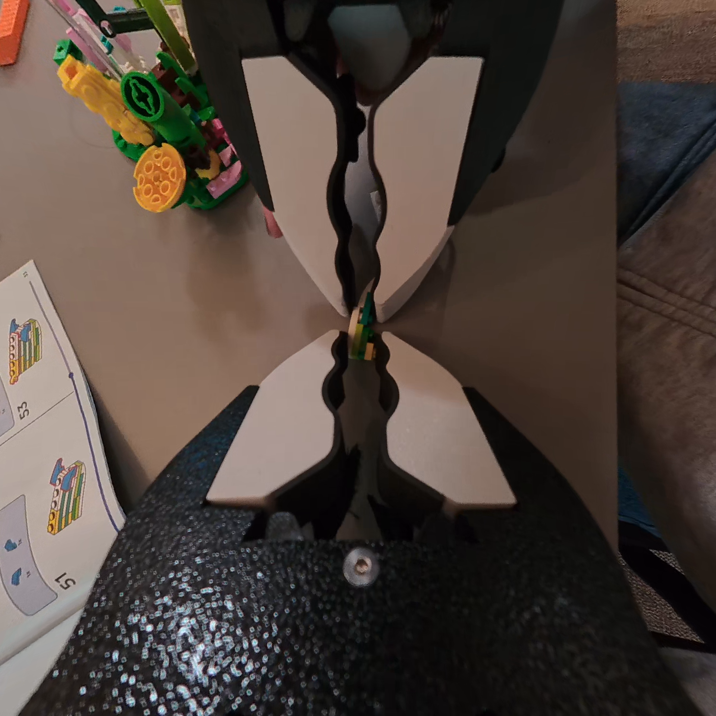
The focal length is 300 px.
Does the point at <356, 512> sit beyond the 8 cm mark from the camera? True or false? true
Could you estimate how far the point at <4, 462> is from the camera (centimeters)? about 16.1 cm
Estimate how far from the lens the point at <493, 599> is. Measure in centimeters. about 4.6 cm
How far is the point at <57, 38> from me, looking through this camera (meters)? about 0.217 m
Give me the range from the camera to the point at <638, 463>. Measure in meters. about 0.171 m
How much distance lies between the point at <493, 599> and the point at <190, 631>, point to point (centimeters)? about 4.5 cm
